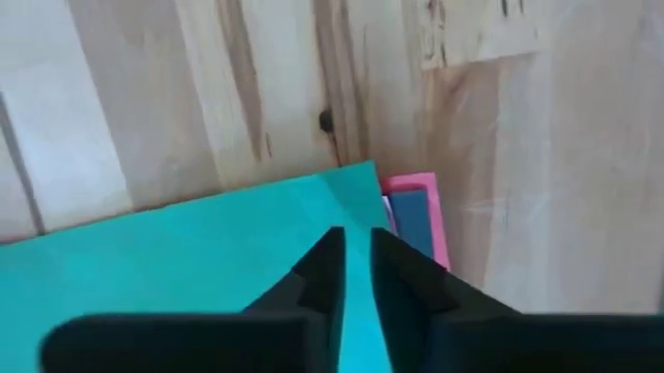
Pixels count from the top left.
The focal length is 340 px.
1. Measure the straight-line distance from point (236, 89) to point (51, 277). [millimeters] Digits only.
135
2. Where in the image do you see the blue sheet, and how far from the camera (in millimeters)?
(412, 220), 132 millimetres
